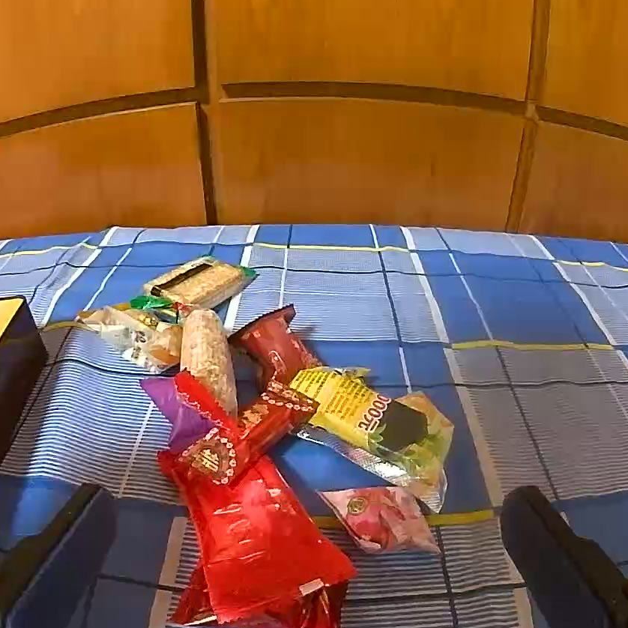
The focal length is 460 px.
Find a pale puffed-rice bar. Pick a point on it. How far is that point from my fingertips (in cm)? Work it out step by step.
Where the fingertips would meet: pixel (310, 479), depth ≈ 12.9 cm
Pale puffed-rice bar: pixel (208, 361), depth ≈ 24.6 cm
Ahead = object depth − fingertip depth = 24.6 − 12.9 = 11.7 cm
Right of the fingertips ≈ -5.4 cm
Down from the fingertips ≈ -3.2 cm
Distance = √(ahead² + right² + down²) = √(11.7² + (-5.4)² + (-3.2)²) = 13.3 cm
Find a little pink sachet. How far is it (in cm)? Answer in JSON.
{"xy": [383, 518], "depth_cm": 20.6}
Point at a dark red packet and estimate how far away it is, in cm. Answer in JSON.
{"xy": [274, 346], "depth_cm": 30.6}
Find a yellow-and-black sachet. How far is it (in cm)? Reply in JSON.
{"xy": [372, 421], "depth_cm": 25.4}
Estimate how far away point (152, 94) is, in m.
0.453
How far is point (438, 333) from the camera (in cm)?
36.5
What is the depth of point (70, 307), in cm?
37.7
